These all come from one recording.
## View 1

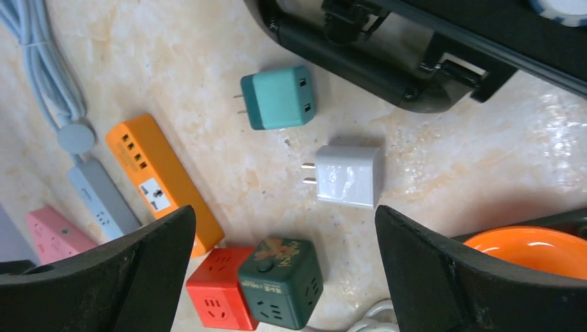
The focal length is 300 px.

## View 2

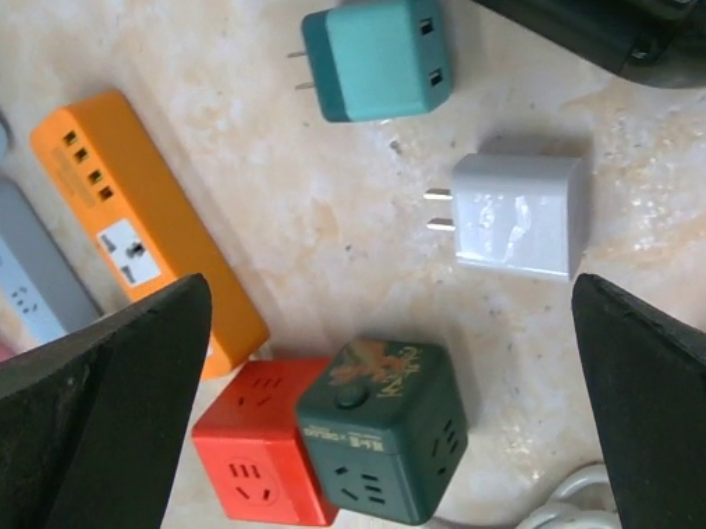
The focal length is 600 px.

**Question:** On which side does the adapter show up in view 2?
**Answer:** left

